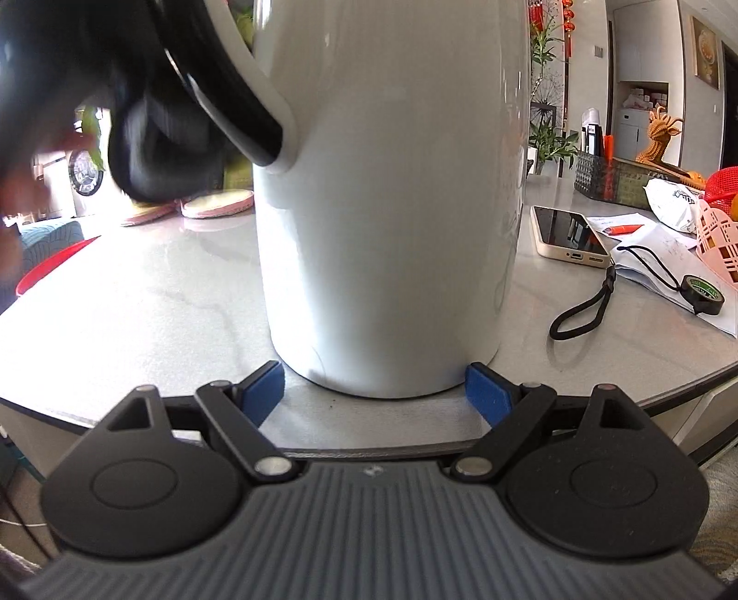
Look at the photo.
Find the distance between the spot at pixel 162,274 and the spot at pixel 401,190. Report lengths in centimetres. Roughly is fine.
roughly 27 centimetres
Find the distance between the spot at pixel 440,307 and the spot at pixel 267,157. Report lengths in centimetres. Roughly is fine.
roughly 7 centimetres
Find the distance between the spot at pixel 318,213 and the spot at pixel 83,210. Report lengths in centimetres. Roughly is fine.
roughly 375 centimetres
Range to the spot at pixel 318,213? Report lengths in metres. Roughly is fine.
Around 0.10 metres.
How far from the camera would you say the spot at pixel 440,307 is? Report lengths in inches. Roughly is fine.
Roughly 5 inches.
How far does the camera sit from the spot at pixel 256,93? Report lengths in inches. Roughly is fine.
I'd estimate 3 inches.
